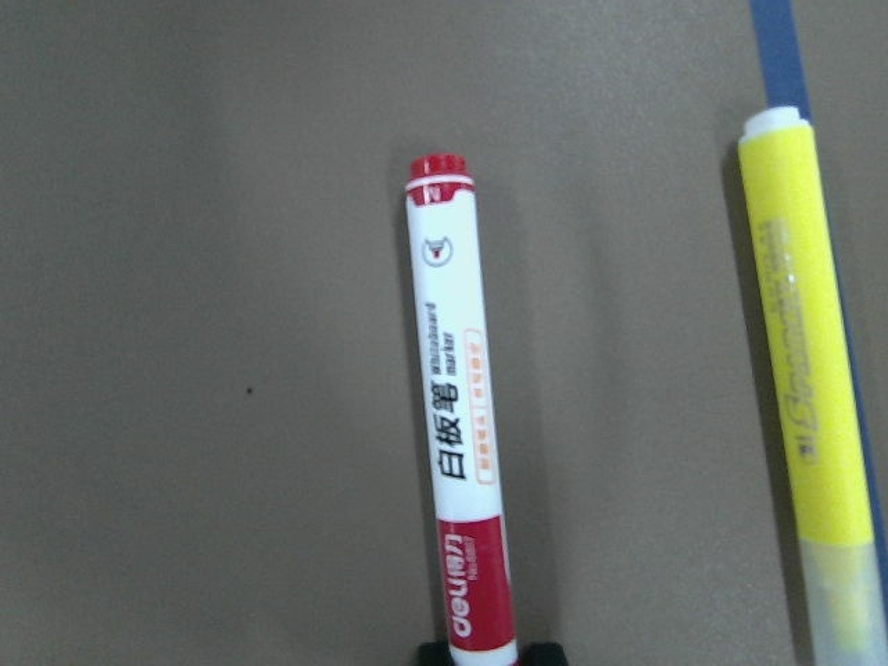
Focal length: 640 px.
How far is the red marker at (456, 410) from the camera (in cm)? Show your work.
Real size ≈ 1.4 cm
Opposite edges: (426, 414), (492, 407)
Size in pixels = sqrt((492 - 426)^2 + (414 - 407)^2) = 66 px
Depth = focal length * real size / size in pixels = 640 * 1.4 / 66 = 13.6 cm
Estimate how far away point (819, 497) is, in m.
0.142
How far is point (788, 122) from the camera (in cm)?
14.1
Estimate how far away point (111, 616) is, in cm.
14.9
